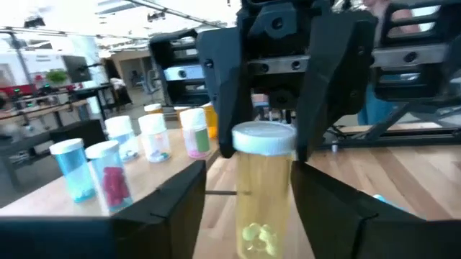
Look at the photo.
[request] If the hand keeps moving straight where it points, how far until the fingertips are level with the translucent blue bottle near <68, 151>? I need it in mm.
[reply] Around 112 mm to go.
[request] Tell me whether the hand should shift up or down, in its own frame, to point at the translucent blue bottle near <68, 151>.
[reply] It's down in the gripper's frame.
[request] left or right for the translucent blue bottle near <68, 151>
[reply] Looks like left.
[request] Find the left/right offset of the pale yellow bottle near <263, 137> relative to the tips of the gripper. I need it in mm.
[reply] My estimate is 2 mm to the right.
